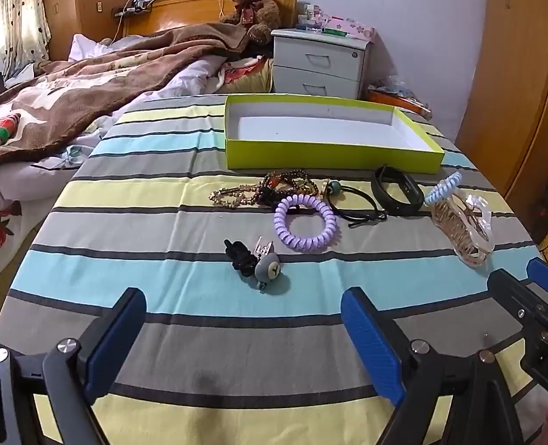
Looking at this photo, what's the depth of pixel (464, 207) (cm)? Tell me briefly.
21.8 centimetres from the camera.
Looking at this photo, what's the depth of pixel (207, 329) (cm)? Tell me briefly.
15.3 centimetres from the camera.
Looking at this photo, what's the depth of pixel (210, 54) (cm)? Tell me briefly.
86.0 centimetres from the camera.
